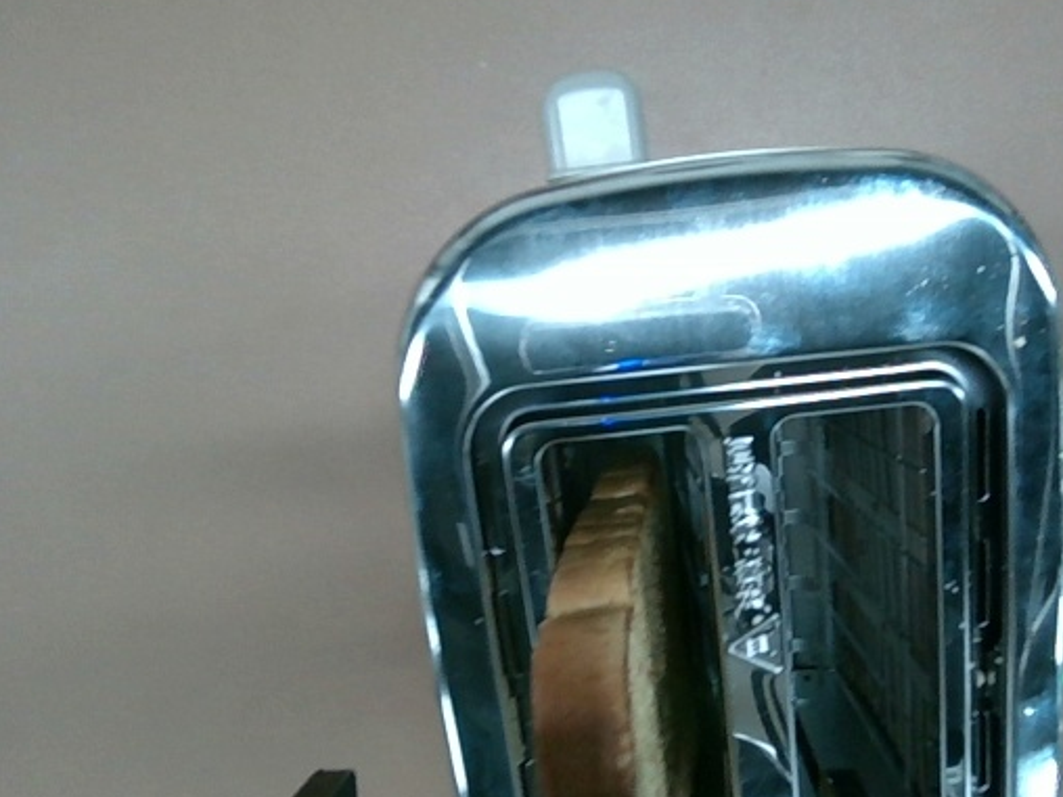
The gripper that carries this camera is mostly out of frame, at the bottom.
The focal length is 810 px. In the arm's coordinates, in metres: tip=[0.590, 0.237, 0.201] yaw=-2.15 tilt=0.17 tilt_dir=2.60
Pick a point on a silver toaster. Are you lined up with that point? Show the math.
Silver toaster: pixel (823, 329)
Going straight down, the gripper lands at: (590, 790)
Offset right in the picture ≈ 0.050 m
Offset up in the picture ≈ 0.089 m
Picture right, in the arm's axes = (cos(yaw), sin(yaw)) = (cos(-2.15), sin(-2.15)) = (-0.547, -0.837)
Picture up, in the arm's axes = (-sin(yaw), cos(yaw)) = (0.837, -0.547)
Move = offset right · picture right + offset up · picture up = 0.050 · (-0.547, -0.837) + 0.089 · (0.837, -0.547) = (0.047, -0.091) m
Goal = tip + move = (0.590, 0.237) + (0.047, -0.091) = (0.637, 0.146) m
Distance to move = √(0.047² + (-0.091)²) = 0.102 m
Lined up (within 0.02 m)? 0.102 ≥ 0.02, so no
